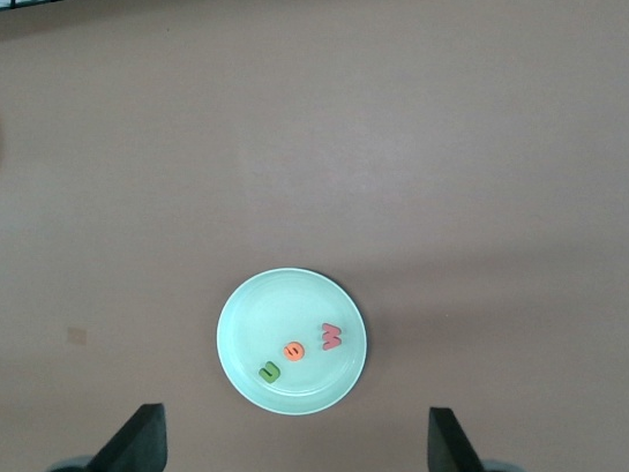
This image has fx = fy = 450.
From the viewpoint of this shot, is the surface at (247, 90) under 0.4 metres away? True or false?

False

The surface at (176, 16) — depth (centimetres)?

59.7 centimetres

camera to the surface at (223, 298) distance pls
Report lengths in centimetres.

61.5 centimetres

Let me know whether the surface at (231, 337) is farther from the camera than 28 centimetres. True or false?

True

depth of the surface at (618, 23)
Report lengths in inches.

20.4 inches

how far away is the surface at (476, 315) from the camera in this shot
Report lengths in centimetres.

56.5 centimetres

